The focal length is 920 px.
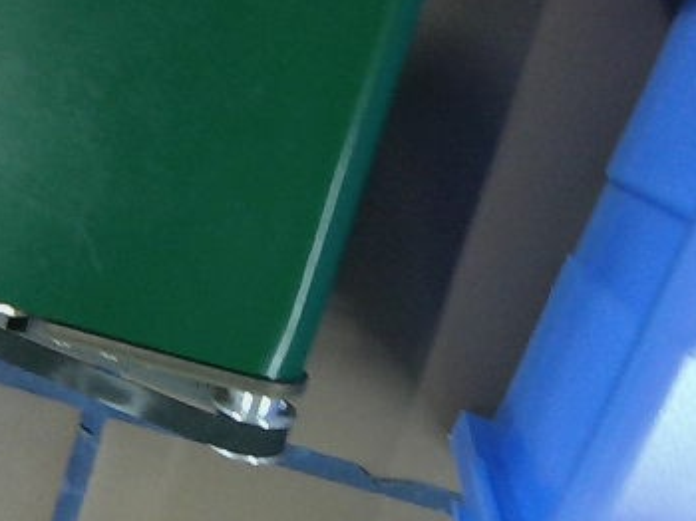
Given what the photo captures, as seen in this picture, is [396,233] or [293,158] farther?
[396,233]

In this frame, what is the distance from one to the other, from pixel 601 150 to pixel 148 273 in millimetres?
171

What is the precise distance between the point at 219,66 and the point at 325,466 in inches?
6.81

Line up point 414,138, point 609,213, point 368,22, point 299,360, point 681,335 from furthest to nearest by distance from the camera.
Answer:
point 414,138
point 609,213
point 299,360
point 368,22
point 681,335

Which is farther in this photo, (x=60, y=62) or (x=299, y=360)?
(x=299, y=360)

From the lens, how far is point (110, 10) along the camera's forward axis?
269mm

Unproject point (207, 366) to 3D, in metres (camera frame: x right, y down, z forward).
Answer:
(-0.043, 0.033, 0.289)

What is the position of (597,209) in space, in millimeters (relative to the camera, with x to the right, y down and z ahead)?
(92, -19, 338)

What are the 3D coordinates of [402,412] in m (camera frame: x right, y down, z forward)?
(0.022, 0.060, 0.365)

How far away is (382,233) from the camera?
35.0 cm

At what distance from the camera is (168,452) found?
0.371 m

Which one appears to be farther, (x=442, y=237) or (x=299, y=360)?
(x=442, y=237)

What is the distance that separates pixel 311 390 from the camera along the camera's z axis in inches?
14.33

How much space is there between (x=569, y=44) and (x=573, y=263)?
80 mm

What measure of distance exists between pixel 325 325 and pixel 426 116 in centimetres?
8.9

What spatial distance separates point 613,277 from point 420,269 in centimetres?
8.9

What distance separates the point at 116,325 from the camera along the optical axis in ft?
0.936

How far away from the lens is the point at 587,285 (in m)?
0.306

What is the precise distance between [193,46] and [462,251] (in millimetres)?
132

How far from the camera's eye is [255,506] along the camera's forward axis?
1.231ft

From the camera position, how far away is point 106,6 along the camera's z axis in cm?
26.8

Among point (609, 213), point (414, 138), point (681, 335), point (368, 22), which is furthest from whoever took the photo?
point (414, 138)

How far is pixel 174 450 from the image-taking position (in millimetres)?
371
